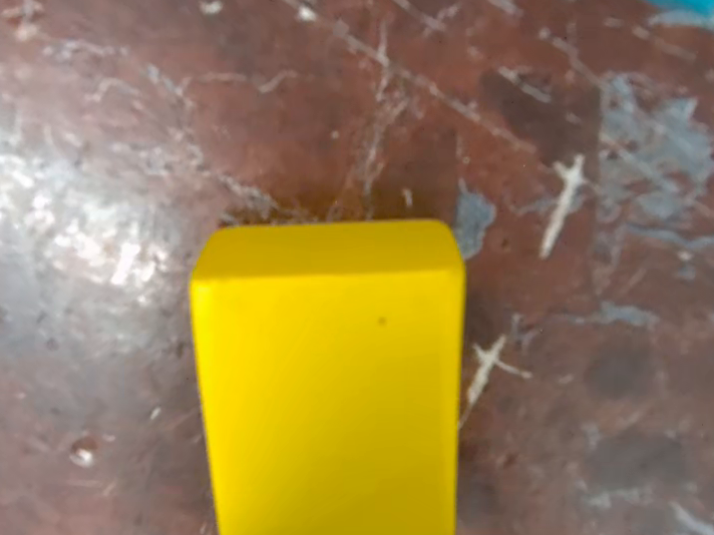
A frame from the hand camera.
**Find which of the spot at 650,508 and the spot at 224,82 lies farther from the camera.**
The spot at 650,508

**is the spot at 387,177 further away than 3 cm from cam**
Yes

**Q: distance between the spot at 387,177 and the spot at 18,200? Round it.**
5 cm

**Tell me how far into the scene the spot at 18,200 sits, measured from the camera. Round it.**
8 cm

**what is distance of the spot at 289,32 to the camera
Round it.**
8 cm

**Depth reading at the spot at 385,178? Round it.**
8 cm

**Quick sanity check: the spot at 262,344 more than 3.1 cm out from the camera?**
Yes

